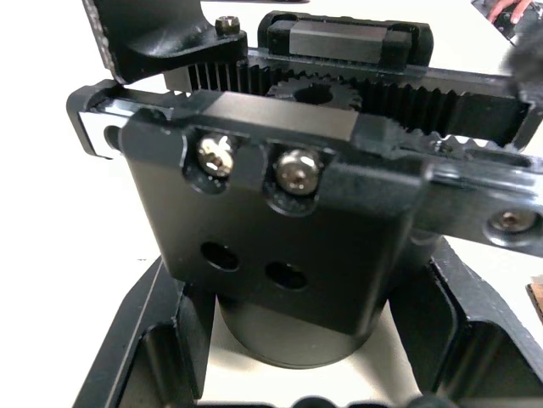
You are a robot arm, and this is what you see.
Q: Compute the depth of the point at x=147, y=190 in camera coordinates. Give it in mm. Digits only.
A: 51
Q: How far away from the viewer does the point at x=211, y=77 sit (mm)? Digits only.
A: 69
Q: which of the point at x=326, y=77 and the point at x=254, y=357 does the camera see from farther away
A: point at x=254, y=357
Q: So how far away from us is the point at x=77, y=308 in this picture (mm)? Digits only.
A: 91
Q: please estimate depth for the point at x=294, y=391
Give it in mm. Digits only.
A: 79
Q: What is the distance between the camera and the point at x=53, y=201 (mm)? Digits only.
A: 122
